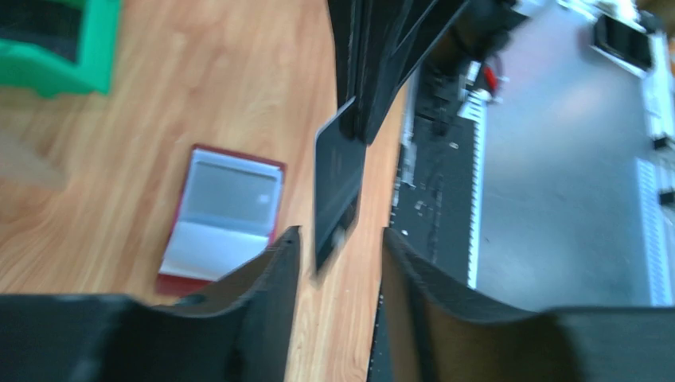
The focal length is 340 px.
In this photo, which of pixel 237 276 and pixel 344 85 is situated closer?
pixel 237 276

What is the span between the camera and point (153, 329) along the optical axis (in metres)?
0.037

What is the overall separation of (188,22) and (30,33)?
150 millimetres

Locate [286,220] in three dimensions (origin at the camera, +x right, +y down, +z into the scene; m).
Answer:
(-0.064, 0.029, 0.388)

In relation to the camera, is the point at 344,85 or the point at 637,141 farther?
the point at 637,141

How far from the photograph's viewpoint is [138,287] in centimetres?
32.5

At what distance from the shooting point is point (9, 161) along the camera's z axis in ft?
0.827

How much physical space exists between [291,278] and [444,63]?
45.5 centimetres

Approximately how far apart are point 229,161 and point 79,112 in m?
0.155

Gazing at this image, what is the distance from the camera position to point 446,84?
0.503 meters

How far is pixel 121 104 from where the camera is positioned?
0.360 m

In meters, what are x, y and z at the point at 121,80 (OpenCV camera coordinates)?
(-0.239, -0.122, 0.365)

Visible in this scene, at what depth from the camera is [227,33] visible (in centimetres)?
41.9

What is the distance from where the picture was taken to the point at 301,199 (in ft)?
1.310

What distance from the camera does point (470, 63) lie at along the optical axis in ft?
1.570

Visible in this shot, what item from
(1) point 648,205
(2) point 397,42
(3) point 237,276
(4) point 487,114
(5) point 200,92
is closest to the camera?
(3) point 237,276

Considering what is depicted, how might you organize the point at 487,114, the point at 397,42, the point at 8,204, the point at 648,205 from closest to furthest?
the point at 397,42 → the point at 8,204 → the point at 487,114 → the point at 648,205

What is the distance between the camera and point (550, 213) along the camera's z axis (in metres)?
0.516

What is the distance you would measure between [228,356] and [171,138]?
365mm

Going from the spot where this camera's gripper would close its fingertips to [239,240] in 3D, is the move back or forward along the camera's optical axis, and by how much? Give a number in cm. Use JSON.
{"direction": "forward", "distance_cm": 20.3}

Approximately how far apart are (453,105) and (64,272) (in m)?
0.498

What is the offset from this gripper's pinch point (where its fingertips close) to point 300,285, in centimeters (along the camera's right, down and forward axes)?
(-4.6, 8.2, 22.6)

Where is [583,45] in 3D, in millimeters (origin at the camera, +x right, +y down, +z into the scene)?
(459, -284, 649)

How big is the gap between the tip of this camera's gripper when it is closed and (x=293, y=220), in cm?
24.7

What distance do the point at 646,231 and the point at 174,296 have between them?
726mm

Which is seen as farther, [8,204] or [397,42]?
[8,204]

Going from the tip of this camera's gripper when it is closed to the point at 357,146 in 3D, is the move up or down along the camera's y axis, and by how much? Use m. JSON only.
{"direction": "up", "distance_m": 0.038}
